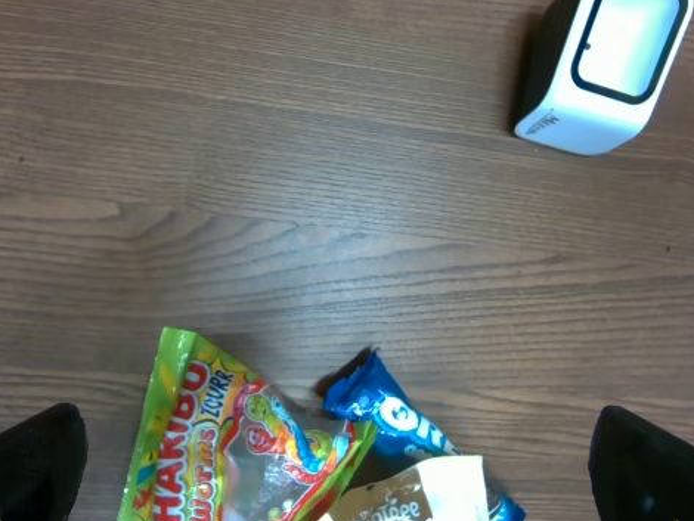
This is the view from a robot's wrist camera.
For the white barcode scanner, what's the left/right correction for the gripper? Tell me briefly.
Answer:
20.5 centimeters right.
How far ahead of the fingertips, along the gripper's axis, is the white barcode scanner? Tell me briefly.
Answer:
Roughly 31.6 centimeters ahead of the tips.
